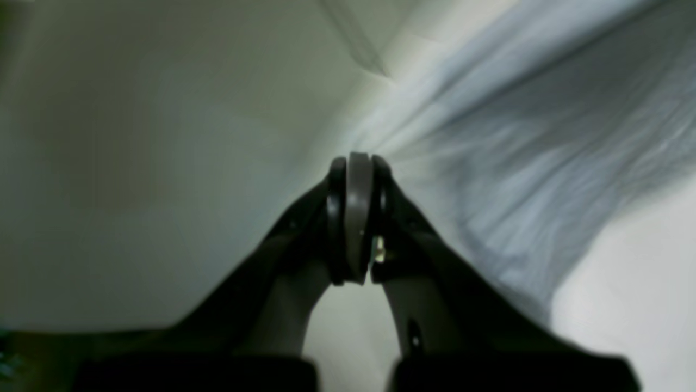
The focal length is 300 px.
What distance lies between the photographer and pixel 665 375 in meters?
0.285

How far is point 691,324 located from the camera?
0.281 metres
